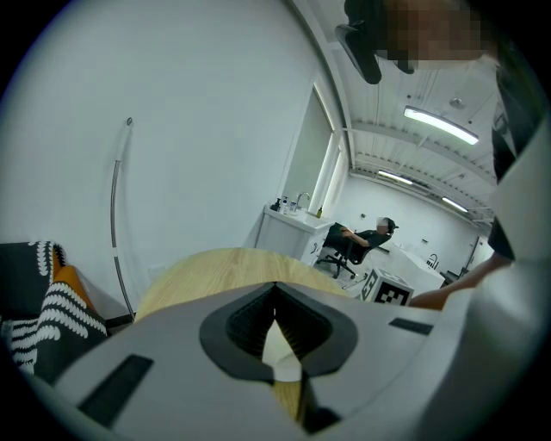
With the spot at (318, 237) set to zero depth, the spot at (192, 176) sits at -26.9 inches.
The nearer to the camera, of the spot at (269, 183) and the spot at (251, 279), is the spot at (251, 279).
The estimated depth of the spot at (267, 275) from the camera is 16.5 inches.
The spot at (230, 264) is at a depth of 16.5 inches.
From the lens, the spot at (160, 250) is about 21.9 inches away.
